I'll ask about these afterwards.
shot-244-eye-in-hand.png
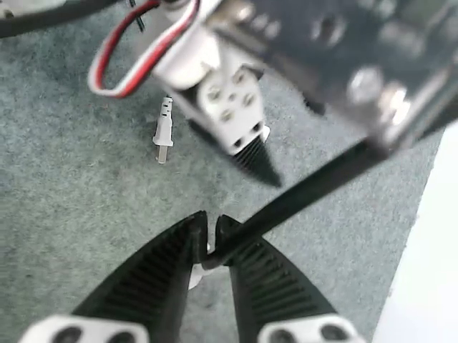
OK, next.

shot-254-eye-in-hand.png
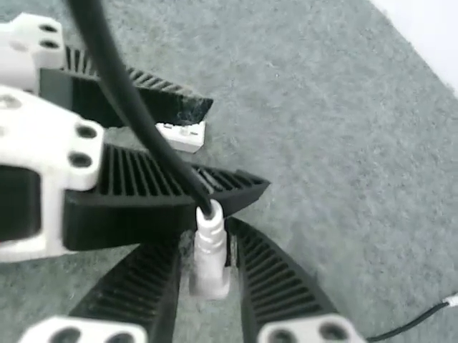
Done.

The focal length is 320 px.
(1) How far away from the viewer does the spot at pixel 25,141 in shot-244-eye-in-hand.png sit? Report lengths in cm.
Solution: About 23.4 centimeters
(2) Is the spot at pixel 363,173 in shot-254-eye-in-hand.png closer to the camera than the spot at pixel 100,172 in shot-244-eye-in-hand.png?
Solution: Nope
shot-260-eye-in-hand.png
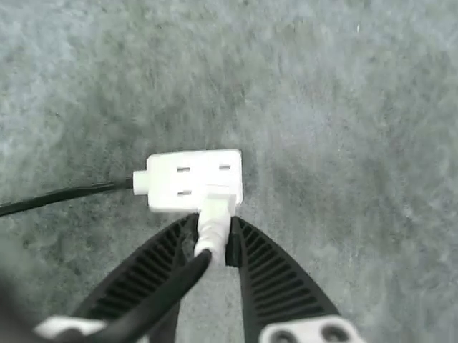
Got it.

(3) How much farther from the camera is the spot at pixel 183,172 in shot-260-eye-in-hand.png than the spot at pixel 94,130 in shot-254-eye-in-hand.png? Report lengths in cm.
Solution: 7.6 centimeters
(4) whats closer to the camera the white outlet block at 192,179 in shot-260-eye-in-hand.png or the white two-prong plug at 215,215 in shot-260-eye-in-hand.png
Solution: The white two-prong plug
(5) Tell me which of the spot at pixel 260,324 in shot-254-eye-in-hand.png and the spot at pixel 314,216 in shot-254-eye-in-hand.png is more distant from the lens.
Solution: The spot at pixel 314,216 in shot-254-eye-in-hand.png
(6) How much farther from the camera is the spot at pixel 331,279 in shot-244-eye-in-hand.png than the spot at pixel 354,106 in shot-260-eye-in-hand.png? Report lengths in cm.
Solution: 22.3 centimeters
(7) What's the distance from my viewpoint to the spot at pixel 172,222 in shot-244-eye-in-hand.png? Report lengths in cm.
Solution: About 29.8 centimeters
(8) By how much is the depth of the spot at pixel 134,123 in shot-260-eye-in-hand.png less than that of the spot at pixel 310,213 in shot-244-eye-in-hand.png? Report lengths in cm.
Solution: 19.1 centimeters
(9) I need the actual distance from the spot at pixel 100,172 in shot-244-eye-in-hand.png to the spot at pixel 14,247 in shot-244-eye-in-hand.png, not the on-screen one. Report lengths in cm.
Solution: About 8.3 centimeters
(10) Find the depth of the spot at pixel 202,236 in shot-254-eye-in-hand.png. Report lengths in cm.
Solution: About 11.0 centimeters
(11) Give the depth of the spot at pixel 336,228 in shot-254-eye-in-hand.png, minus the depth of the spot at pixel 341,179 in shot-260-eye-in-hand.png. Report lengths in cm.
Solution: 10.1 centimeters
